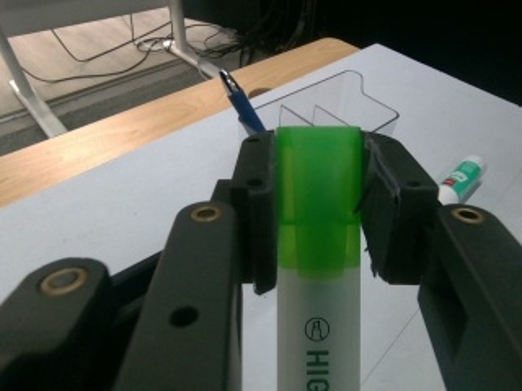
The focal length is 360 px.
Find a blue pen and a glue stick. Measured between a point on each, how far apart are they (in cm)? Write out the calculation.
Blue pen: pixel (248, 118), depth ≈ 23.9 cm
Glue stick: pixel (455, 189), depth ≈ 32.7 cm
Difference across the image ≈ 18.6 cm
Depth difference = 32.7 − 23.9 = 8.8 cm
Distance = √(difference across the image² + depth difference²) = √(18.6² + 8.8²) = 20.6 cm
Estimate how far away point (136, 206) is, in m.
0.31
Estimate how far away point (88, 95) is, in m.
1.51
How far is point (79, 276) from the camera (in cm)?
6.2
